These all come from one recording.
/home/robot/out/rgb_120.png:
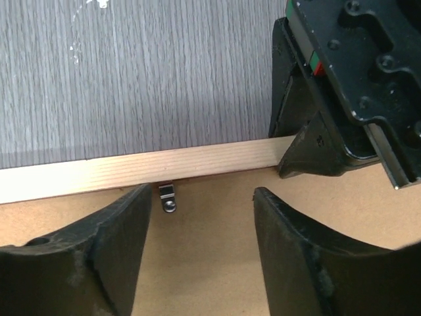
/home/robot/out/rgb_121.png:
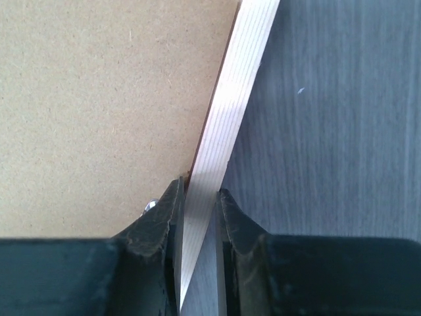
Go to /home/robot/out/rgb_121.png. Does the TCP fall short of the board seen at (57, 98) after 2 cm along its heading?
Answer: yes
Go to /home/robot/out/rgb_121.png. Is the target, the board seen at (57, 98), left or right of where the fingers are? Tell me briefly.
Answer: Left!
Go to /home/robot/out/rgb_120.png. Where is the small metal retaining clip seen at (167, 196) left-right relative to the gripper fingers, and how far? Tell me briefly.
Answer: Approximately 1.8 cm to the left.
